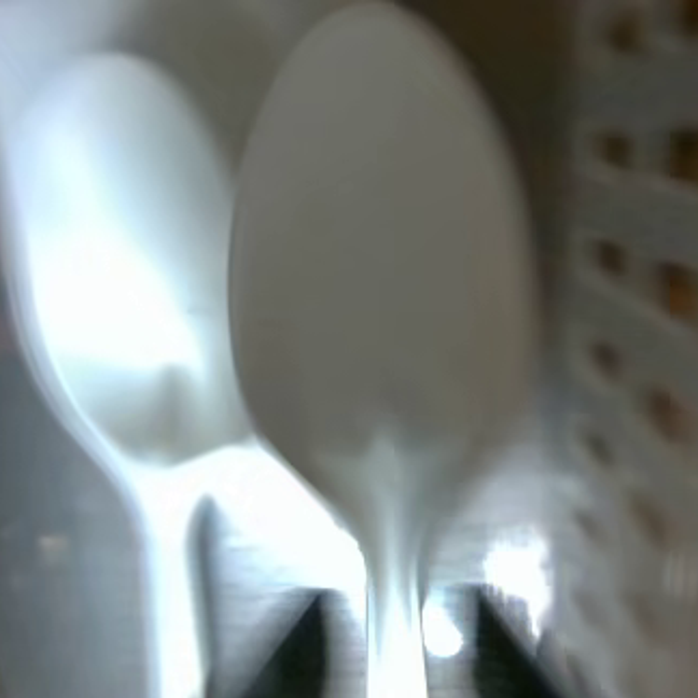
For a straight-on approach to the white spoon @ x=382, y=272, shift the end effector 0.0 in to the left and 1.6 in up.
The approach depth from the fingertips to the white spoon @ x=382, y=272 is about 1.5 in.
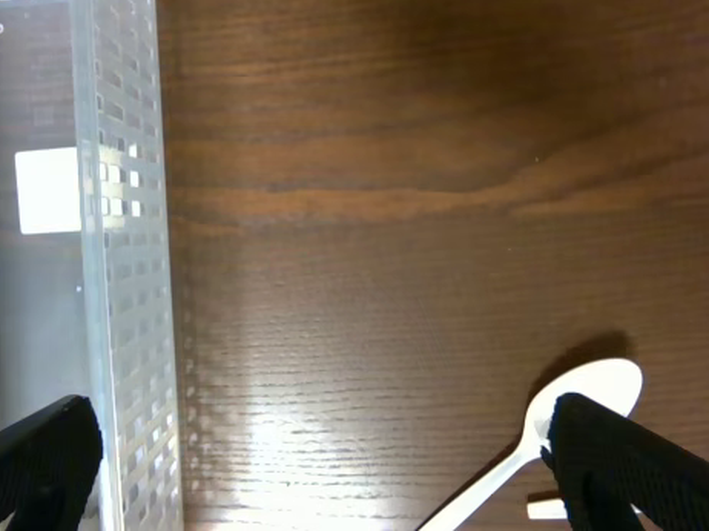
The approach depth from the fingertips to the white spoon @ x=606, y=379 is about 4.8 in.
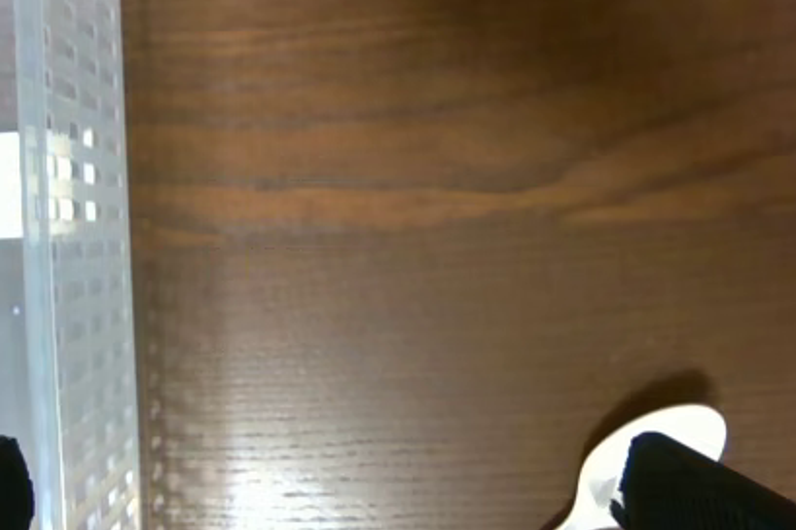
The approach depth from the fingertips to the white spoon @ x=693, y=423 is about 4.7 in.
